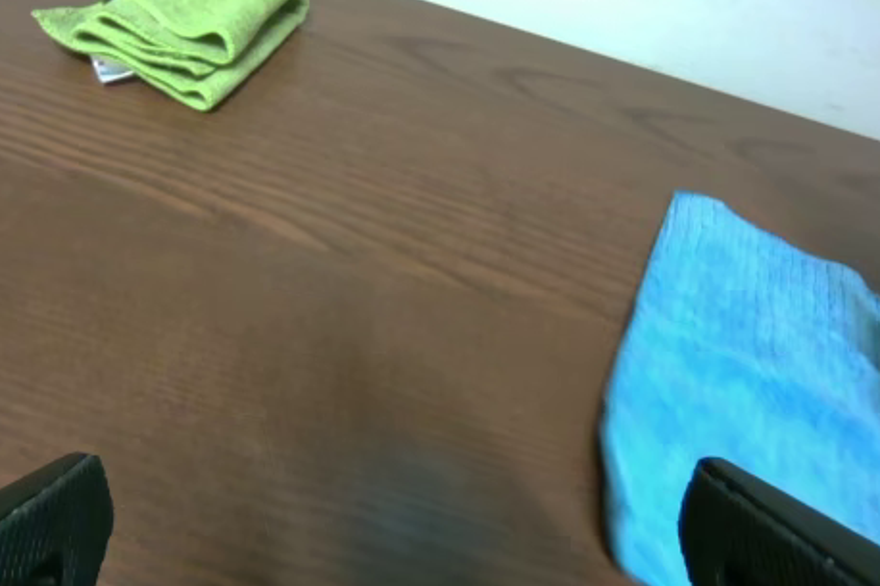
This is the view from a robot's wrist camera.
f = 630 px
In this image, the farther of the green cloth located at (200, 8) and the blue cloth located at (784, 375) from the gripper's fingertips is the green cloth.
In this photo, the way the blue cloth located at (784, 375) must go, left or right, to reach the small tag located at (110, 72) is left.
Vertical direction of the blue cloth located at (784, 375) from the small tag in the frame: down
